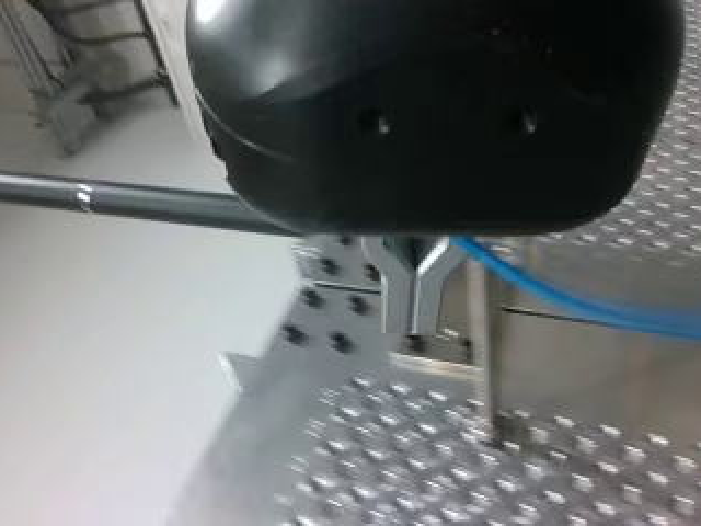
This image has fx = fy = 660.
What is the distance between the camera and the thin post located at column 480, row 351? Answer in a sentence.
The picture puts the thin post located at column 480, row 351 at a depth of 0.27 m.
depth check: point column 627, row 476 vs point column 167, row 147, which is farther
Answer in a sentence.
Of point column 627, row 476 and point column 167, row 147, the camera is farther from point column 167, row 147.
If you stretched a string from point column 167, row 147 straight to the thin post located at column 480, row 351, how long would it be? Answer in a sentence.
distance from point column 167, row 147 to the thin post located at column 480, row 351 is roughly 1.89 m
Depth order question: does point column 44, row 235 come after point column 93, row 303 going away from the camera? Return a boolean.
true
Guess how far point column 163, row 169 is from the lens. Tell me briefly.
Point column 163, row 169 sits 1.93 m from the camera.
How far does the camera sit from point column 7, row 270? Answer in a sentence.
Looking through the camera, point column 7, row 270 is about 1.69 m away.
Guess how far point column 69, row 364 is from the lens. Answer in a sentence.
From where the picture was taken, point column 69, row 364 is about 1.42 m away.
